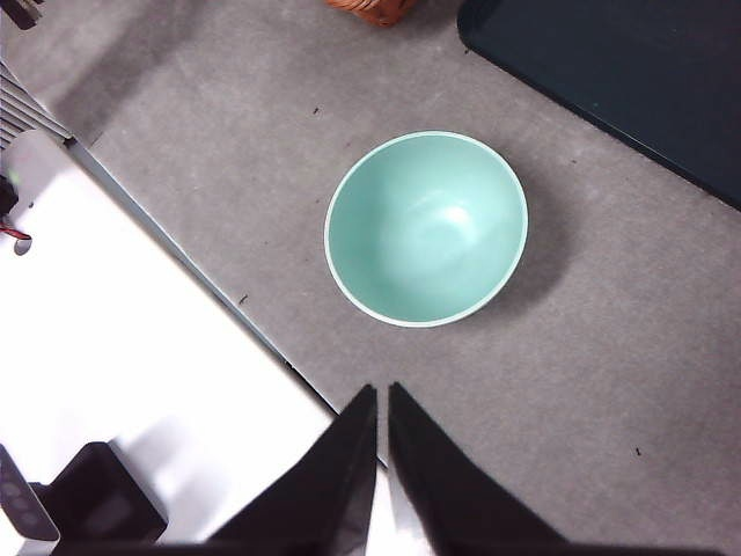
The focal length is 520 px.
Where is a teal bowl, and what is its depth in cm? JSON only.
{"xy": [425, 228], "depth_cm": 36.2}
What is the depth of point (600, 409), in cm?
30.2
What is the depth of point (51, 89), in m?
0.508
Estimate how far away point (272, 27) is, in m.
0.449
